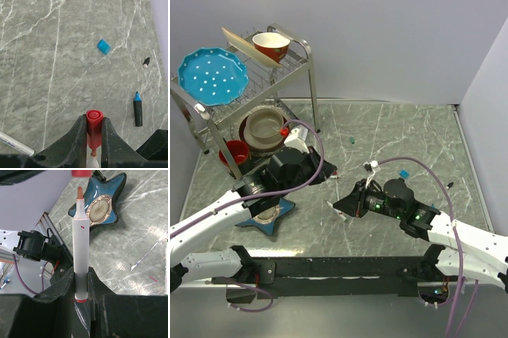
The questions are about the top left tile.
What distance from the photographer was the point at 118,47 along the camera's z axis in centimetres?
56.1

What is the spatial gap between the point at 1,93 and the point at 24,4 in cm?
18.2

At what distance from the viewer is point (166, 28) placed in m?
0.711

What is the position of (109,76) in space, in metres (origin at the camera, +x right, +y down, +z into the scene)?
(0.068, -0.020, 0.523)

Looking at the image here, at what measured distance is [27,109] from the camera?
1.252 ft

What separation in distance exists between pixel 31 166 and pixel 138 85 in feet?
1.887

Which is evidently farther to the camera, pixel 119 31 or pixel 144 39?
pixel 144 39

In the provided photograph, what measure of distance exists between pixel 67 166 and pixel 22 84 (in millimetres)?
337

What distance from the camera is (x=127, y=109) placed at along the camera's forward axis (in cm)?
54.1

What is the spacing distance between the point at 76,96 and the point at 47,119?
8.6cm

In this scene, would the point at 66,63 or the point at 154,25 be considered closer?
the point at 66,63

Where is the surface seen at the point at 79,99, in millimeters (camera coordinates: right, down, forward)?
(-9, 36, 454)

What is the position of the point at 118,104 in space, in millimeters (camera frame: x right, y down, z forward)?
(91, 55, 525)

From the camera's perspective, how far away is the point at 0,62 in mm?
369

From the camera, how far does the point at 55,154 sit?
81 mm

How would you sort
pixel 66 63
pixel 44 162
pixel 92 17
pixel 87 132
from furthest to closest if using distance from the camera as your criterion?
pixel 92 17, pixel 66 63, pixel 87 132, pixel 44 162

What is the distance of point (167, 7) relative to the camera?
0.701m

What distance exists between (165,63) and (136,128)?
283mm

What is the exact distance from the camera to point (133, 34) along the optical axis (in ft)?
2.007

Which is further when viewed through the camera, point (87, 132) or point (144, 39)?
point (144, 39)

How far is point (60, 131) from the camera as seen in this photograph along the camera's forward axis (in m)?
0.413

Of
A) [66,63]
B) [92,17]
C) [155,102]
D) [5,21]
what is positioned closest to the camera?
[5,21]
